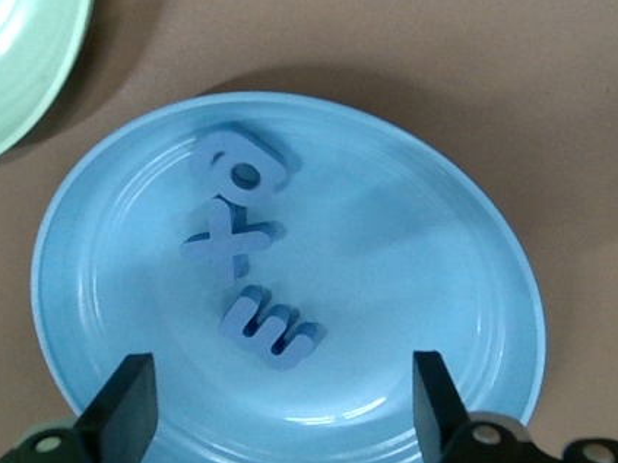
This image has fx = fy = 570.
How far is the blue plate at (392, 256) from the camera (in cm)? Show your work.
Physical size ≈ 19.5 cm
Edges: (32, 302), (539, 302)
Size in pixels = 539 - 32 = 507 px
Distance from the camera = focal length · physical size / size in pixels = 570 · 19.5 / 507 = 21.9 cm
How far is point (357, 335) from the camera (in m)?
0.231
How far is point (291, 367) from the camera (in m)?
0.231
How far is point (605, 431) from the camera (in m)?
0.238
